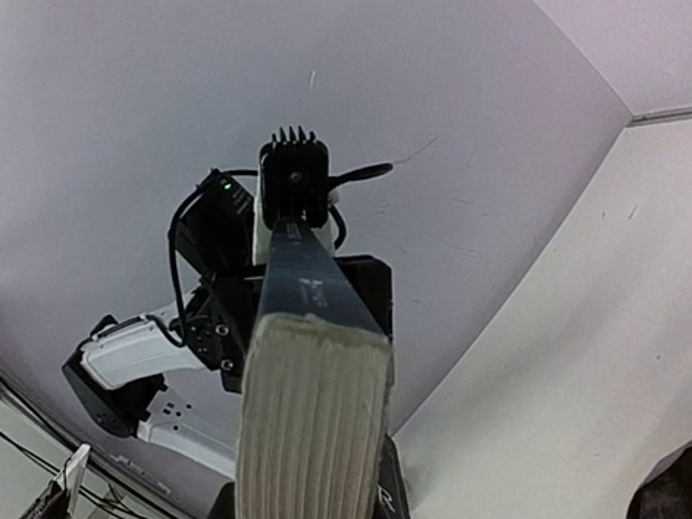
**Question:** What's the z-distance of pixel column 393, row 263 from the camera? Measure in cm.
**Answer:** 77.6

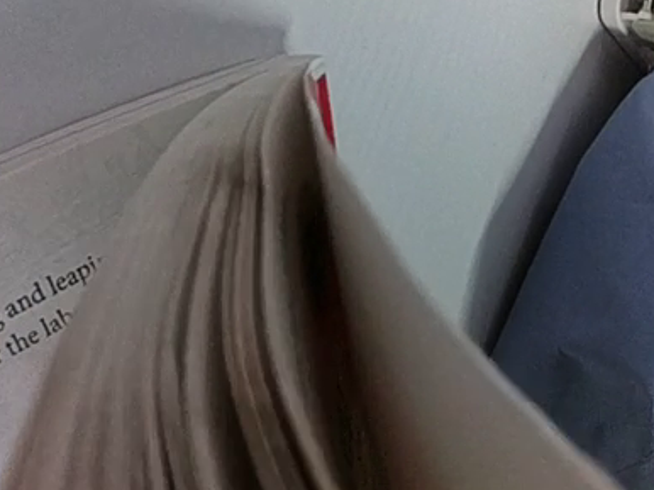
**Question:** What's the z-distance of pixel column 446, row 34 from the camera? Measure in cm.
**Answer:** 16.2

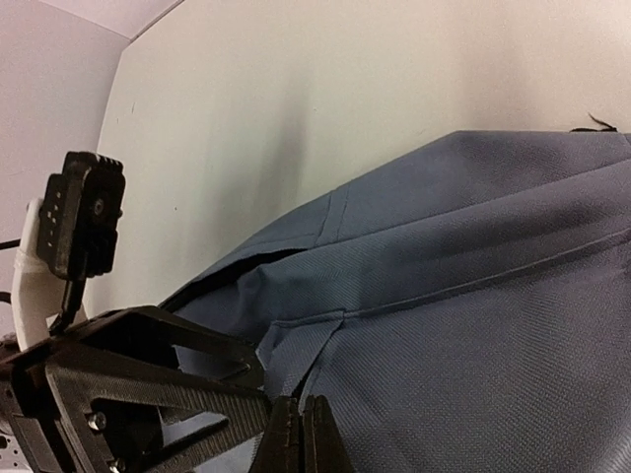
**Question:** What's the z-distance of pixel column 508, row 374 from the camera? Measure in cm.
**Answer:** 10.7

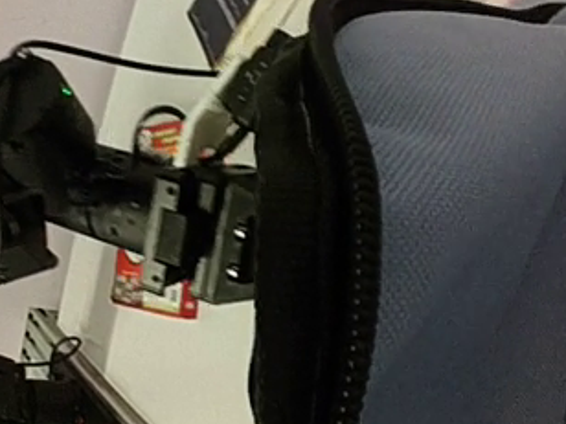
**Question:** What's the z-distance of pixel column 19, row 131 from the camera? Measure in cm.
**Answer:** 29.0

